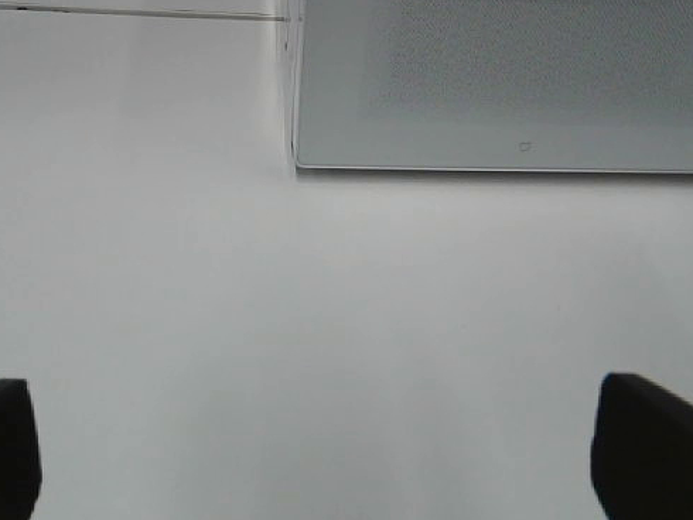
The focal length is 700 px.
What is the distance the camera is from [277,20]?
67.8cm

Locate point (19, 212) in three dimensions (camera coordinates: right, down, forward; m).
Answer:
(-0.231, -0.033, 0.486)

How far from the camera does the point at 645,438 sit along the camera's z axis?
10.8 centimetres

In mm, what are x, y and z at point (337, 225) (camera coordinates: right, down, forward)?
(-7, -25, 497)

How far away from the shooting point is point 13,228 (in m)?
0.48

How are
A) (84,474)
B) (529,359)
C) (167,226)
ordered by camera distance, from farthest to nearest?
(167,226), (529,359), (84,474)

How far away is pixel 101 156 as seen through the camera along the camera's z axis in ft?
1.74

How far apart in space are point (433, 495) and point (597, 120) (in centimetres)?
29.3

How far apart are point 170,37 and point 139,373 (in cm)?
36.8

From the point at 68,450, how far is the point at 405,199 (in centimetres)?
28.4

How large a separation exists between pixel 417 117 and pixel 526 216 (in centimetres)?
11.1

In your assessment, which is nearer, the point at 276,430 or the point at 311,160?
the point at 276,430

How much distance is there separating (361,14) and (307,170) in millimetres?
145

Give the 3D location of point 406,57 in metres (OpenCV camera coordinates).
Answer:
(0.039, -0.131, 0.451)

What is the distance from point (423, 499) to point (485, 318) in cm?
13.1

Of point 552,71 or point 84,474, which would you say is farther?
point 552,71

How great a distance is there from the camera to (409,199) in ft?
1.71

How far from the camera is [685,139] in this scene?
1.725 ft

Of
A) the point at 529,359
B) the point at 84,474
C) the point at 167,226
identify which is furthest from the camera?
the point at 167,226

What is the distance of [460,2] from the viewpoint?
1.394 ft

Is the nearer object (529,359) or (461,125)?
(529,359)

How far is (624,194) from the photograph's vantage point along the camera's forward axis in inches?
21.47

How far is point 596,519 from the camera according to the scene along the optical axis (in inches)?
14.58
